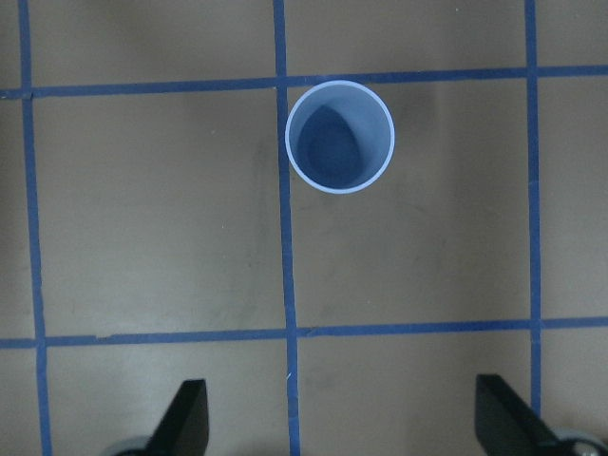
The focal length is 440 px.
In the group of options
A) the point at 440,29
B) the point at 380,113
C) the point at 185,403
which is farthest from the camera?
the point at 440,29

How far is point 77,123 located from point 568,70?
46.6cm

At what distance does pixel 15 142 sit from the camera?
421 mm

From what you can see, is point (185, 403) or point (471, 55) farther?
point (471, 55)

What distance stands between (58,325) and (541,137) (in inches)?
19.59

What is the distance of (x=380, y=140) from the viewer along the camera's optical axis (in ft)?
1.160

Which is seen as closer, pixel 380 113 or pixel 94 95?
pixel 380 113

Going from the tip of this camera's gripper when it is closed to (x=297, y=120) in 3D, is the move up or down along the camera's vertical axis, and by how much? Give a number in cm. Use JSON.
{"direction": "up", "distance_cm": 14.1}

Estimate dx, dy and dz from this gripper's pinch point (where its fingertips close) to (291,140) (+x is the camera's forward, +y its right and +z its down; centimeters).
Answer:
(17.1, -2.3, -12.4)

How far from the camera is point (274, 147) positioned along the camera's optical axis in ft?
1.377

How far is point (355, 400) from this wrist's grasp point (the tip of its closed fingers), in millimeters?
295

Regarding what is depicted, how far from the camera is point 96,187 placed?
423 millimetres

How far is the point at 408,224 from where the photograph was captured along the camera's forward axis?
0.422 m

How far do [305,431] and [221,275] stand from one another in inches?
6.87

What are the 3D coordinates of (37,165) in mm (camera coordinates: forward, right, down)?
(422, -257, -60)

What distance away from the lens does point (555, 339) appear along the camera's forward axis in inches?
16.82

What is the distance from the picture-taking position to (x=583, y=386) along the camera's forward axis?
42.9cm

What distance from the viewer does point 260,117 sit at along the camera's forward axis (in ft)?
1.369

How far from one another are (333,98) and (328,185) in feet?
0.252

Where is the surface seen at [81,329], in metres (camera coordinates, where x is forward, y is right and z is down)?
(0.430, -0.219, 0.099)

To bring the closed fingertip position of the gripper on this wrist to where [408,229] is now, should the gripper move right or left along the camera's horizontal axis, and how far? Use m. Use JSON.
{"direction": "right", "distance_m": 0.087}

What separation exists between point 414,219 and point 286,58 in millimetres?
195

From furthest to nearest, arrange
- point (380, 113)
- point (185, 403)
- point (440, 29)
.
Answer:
point (440, 29) → point (380, 113) → point (185, 403)

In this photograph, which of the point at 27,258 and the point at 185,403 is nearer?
the point at 185,403

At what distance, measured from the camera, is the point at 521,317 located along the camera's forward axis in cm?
42.6

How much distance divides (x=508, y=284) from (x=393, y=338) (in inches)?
4.80

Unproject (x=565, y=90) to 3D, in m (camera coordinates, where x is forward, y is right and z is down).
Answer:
(0.414, 0.244, -0.129)
